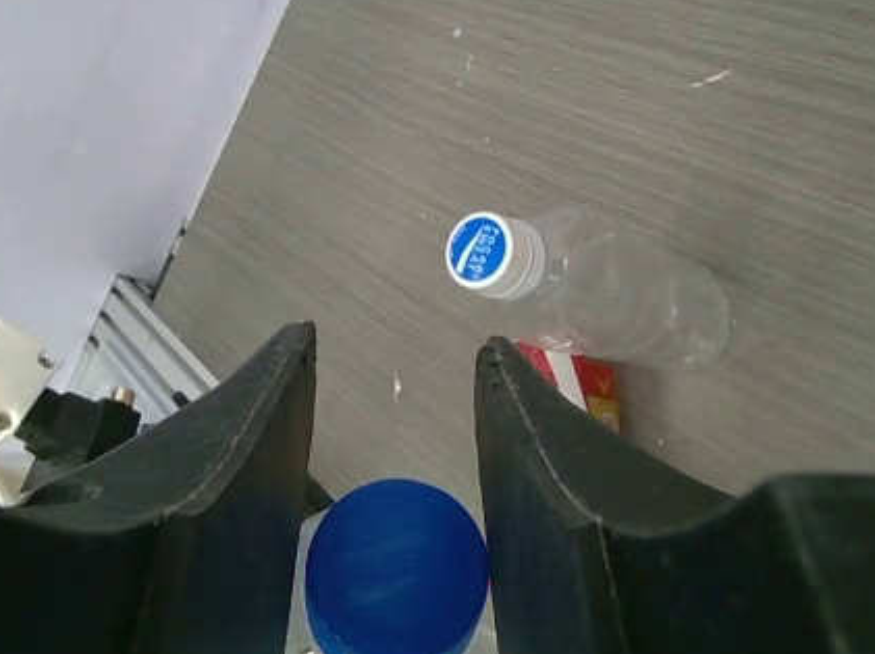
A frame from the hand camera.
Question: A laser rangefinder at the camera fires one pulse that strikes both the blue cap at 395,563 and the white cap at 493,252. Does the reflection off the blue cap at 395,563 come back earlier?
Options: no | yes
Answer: yes

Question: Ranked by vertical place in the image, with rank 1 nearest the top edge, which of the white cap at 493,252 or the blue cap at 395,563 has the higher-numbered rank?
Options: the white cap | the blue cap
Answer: the blue cap

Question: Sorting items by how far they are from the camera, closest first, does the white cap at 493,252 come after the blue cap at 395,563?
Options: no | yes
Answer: yes

